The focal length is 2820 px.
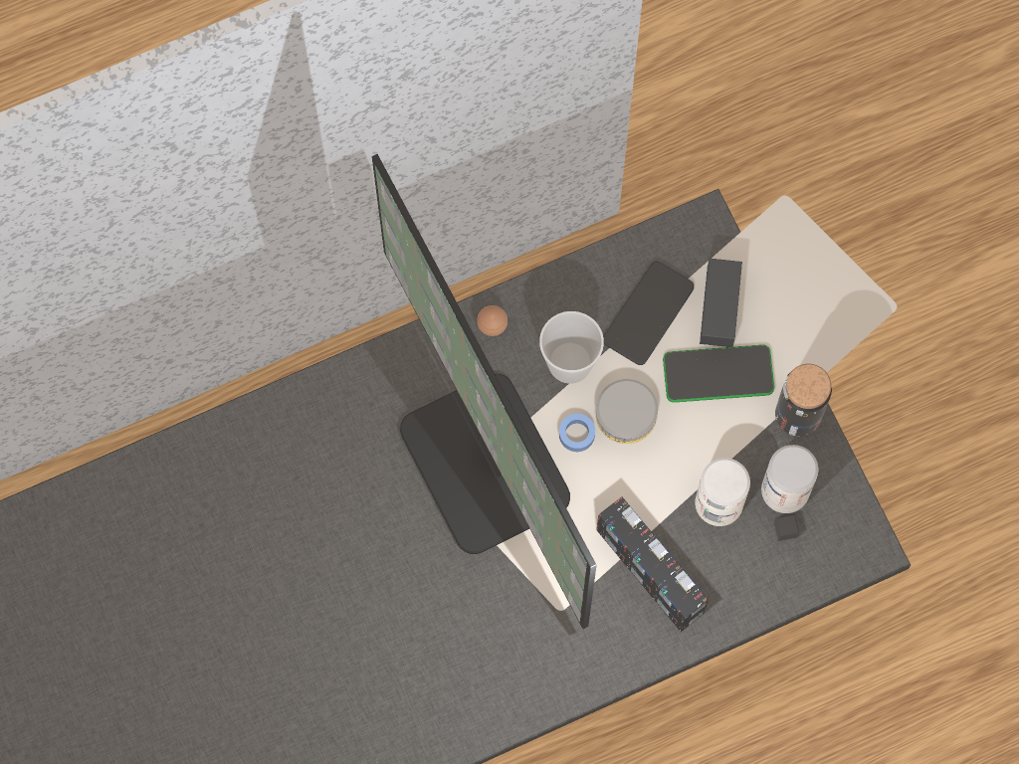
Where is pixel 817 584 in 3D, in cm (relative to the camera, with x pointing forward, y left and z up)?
(382.1, -41.8, -27.5)

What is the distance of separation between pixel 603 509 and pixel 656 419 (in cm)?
14.3

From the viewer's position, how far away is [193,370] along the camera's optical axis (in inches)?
181.80

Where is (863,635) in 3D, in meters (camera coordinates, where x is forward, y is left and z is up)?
(4.629, -0.581, -0.416)

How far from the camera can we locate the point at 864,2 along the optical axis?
4952 millimetres

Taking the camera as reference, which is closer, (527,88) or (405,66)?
(405,66)

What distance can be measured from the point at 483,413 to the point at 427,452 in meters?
0.288

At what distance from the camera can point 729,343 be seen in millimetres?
3900

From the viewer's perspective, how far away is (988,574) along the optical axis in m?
4.658

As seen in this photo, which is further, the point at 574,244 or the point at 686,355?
the point at 574,244

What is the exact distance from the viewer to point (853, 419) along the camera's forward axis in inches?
186.38

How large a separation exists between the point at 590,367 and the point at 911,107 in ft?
4.289

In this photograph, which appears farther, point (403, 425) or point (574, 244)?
point (574, 244)

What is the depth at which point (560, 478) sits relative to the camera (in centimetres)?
385.2

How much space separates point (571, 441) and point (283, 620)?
0.462m

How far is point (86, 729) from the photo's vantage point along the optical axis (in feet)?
12.350

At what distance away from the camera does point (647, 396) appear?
3.860 meters
